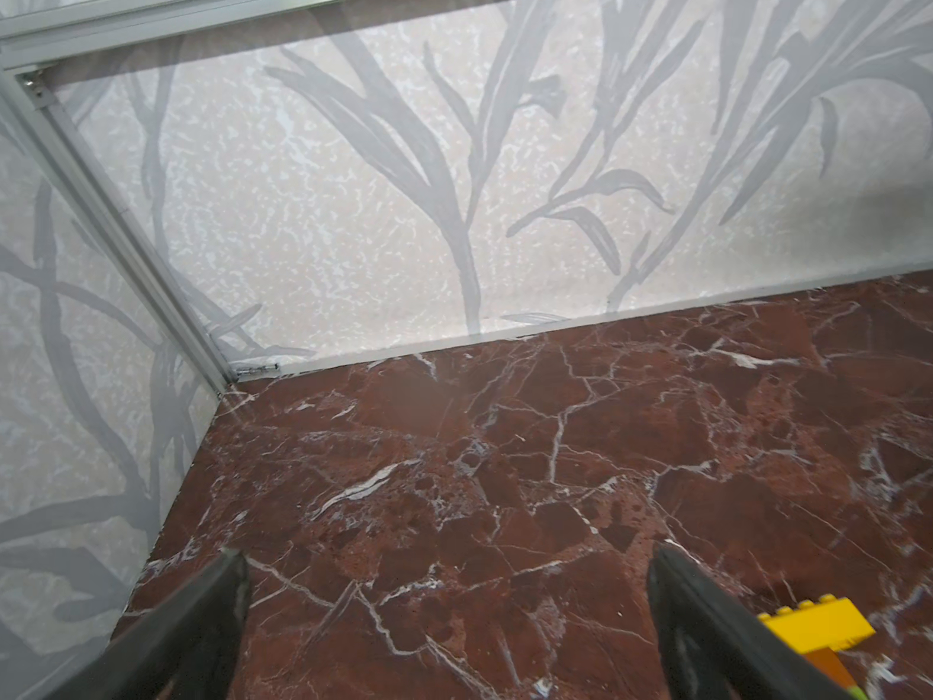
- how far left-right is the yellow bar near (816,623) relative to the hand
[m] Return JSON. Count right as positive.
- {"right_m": 0.245}
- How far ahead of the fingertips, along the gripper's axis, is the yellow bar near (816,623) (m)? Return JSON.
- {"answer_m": 0.094}
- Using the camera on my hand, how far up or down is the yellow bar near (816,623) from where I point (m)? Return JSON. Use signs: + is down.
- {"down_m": 0.188}
